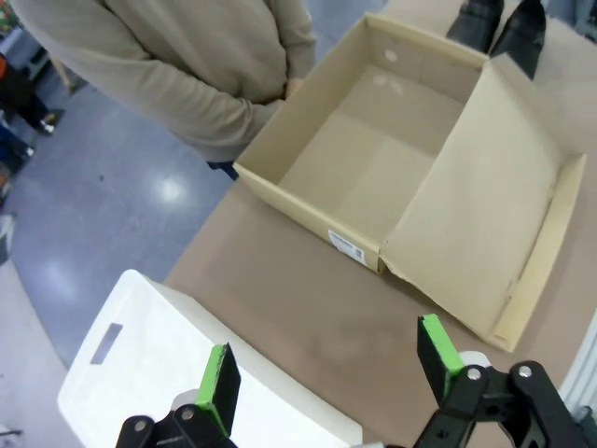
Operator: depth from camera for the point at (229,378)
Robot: Looks like 4.6 in.
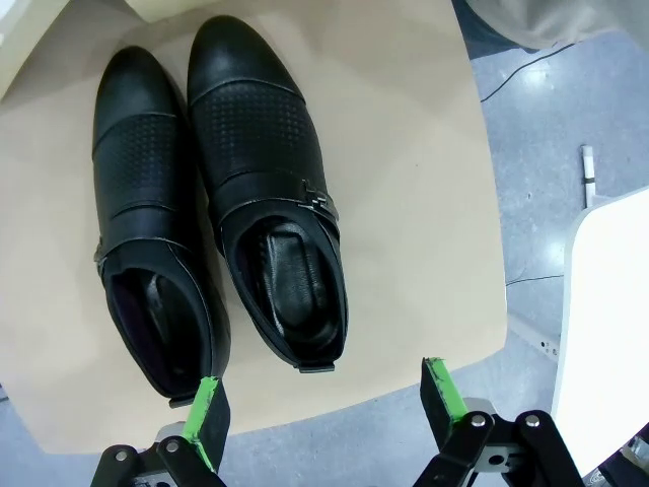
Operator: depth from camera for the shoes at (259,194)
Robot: Looks like 8.3 in.
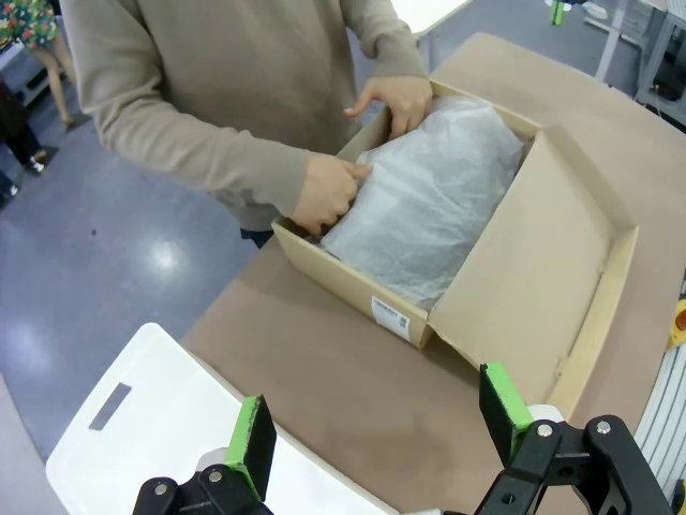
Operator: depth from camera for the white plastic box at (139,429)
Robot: Looks like 16.8 in.
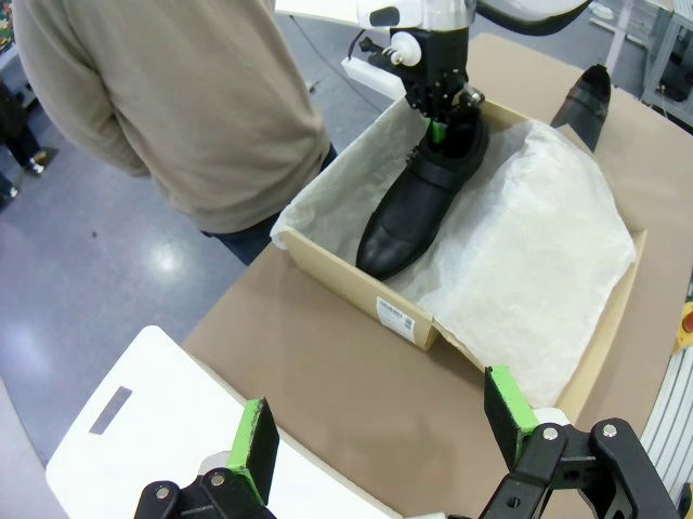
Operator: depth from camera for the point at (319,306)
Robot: Looks like 20.8 in.
